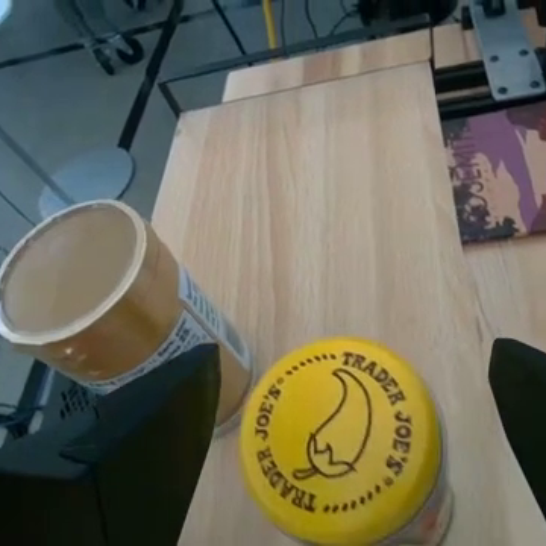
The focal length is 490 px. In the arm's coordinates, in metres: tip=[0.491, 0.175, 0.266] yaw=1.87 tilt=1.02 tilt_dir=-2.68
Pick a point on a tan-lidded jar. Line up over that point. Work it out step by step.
Tan-lidded jar: pixel (99, 308)
Where the gripper would land: (371, 382)
Error right in the picture ≈ -0.081 m
Error up in the picture ≈ 0.032 m
Picture right, in the arm's axes = (cos(yaw), sin(yaw)) = (cos(1.87), sin(1.87)) = (-0.295, 0.956)
Picture up, in the arm's axes = (-sin(yaw), cos(yaw)) = (-0.956, -0.295)
Move = error right × picture right + error up × picture up = -0.081 × (-0.295, 0.956) + 0.032 × (-0.956, -0.295) = (-0.007, -0.087) m
Target = tip + move = (0.491, 0.175) + (-0.007, -0.087) = (0.484, 0.088) m
Length of the move = √((-0.007)² + (-0.087)²) = 0.087 m
Lined up before the move (within 0.02 m)? 0.087 ≥ 0.02, so no
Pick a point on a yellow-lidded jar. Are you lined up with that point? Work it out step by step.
Yellow-lidded jar: pixel (342, 445)
Where the gripper would land: (371, 382)
Error right in the picture ≈ -0.008 m
Error up in the picture ≈ -0.014 m
Picture right, in the arm's axes = (cos(yaw), sin(yaw)) = (cos(1.87), sin(1.87)) = (-0.295, 0.956)
Picture up, in the arm's axes = (-sin(yaw), cos(yaw)) = (-0.956, -0.295)
Move = error right × picture right + error up × picture up = -0.008 × (-0.295, 0.956) + (-0.014) × (-0.956, -0.295) = (0.016, -0.004) m
Target = tip + move = (0.491, 0.175) + (0.016, -0.004) = (0.507, 0.171) m
Length of the move = √(0.016² + (-0.004)²) = 0.016 m
Lined up (within 0.02 m)? 0.016 < 0.02, so yes
